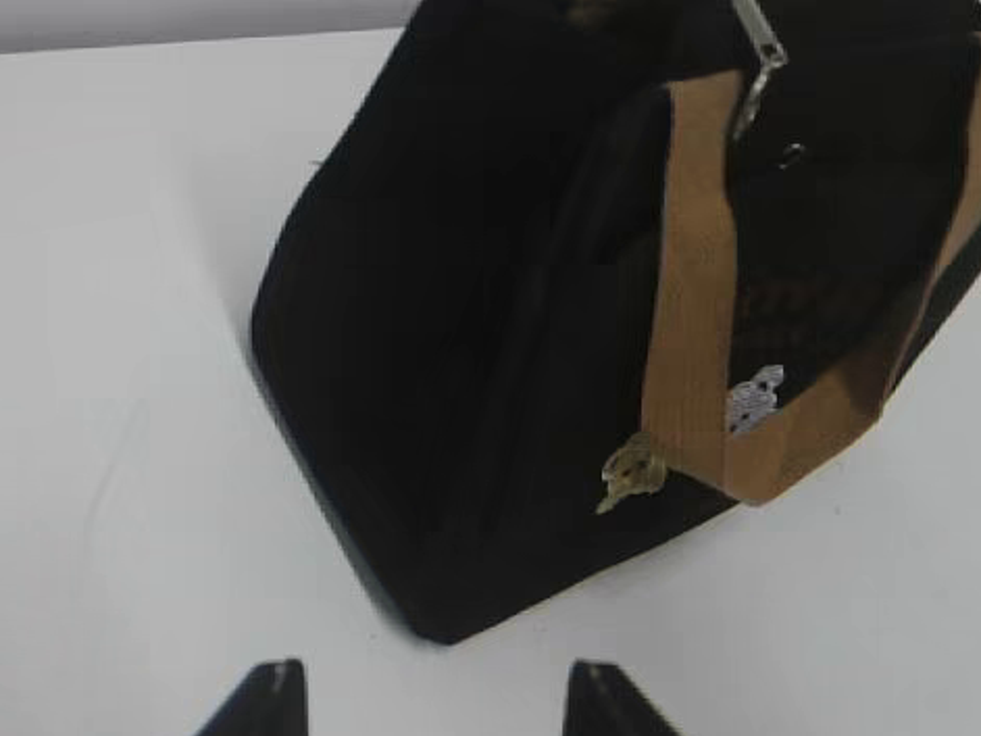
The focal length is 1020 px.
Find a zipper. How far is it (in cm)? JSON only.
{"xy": [765, 44], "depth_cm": 25.6}
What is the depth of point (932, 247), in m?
0.331
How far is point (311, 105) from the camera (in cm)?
51.5
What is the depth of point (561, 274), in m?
0.288
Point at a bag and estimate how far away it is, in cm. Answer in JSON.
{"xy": [459, 353], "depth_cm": 33.6}
